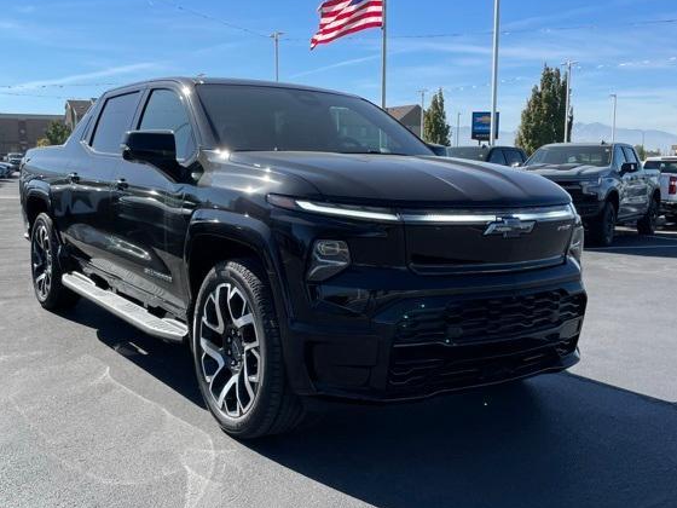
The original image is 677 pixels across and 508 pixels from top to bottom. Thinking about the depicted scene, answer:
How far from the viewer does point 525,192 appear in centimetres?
348

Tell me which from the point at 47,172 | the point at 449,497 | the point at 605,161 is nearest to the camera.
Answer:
the point at 449,497

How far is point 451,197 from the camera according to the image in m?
3.20

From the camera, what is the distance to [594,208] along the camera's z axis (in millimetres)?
12149

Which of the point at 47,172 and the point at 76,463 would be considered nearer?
the point at 76,463

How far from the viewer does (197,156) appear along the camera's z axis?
3.90 meters

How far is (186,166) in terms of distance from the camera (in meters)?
3.93

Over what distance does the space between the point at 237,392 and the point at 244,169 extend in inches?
44.3

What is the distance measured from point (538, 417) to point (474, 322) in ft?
3.88

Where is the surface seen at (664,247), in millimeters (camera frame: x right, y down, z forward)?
(5975, -121, 12824)

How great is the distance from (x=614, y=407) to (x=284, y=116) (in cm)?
269

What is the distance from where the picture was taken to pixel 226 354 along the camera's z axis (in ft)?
11.9

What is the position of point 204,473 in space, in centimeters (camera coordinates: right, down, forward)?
(-62, 101, 319)

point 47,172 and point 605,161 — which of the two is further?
point 605,161

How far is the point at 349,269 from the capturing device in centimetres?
300

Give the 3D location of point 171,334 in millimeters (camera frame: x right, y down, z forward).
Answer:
(-955, 458, 3937)

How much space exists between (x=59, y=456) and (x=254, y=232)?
1449 millimetres

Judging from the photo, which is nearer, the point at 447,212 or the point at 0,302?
the point at 447,212

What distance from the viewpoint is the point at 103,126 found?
5527 millimetres

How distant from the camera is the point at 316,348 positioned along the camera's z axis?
301cm

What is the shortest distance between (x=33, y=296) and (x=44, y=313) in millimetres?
887

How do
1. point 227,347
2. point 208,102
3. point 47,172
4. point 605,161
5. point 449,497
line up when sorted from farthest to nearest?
point 605,161 > point 47,172 > point 208,102 > point 227,347 > point 449,497

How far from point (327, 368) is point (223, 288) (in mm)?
821
